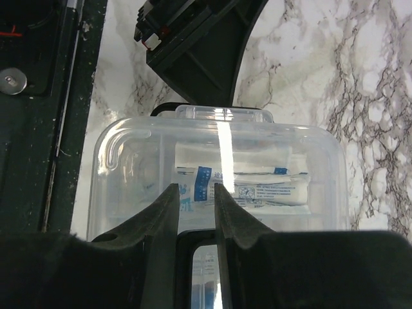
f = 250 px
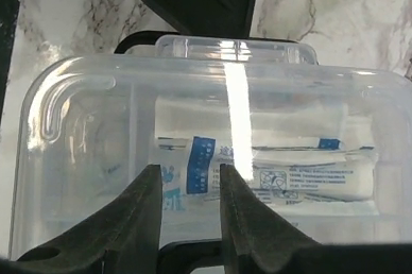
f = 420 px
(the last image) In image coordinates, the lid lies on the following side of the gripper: right.
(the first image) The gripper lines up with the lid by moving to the right.
